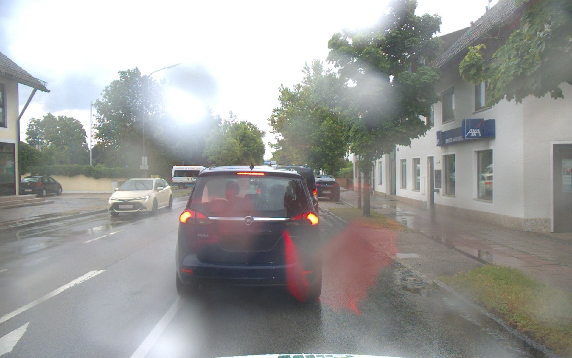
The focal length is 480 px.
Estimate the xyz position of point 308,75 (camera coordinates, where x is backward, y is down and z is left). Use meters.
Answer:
(-45.27, -9.04, -1.67)

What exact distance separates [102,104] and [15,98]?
809 inches

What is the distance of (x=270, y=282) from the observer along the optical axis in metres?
5.24

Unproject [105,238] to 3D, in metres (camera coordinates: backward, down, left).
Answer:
(-12.06, 1.50, 4.66)

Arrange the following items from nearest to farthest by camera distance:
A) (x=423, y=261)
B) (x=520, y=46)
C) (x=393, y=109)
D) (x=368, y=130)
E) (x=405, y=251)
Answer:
(x=520, y=46), (x=423, y=261), (x=405, y=251), (x=368, y=130), (x=393, y=109)

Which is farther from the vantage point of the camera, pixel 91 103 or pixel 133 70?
pixel 133 70

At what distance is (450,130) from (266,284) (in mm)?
15498

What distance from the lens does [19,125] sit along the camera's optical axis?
2621 cm

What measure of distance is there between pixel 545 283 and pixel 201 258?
4856 millimetres

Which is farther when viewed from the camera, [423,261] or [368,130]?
[368,130]

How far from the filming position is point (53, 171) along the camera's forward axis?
38037 mm

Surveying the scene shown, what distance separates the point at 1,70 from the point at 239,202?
22.8 m

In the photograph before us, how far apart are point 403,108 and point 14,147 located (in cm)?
2088

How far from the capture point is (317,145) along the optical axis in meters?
43.1

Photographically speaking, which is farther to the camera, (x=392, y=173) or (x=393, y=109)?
(x=392, y=173)

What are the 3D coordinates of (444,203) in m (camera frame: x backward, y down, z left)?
(-20.31, 1.11, -6.50)

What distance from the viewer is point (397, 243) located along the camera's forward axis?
1124cm

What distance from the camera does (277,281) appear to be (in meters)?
5.29

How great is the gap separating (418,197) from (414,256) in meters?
15.4

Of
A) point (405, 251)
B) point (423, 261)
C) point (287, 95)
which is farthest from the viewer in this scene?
point (287, 95)

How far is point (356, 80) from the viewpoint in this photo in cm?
1574

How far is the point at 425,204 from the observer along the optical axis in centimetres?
2305

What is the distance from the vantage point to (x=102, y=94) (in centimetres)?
4473
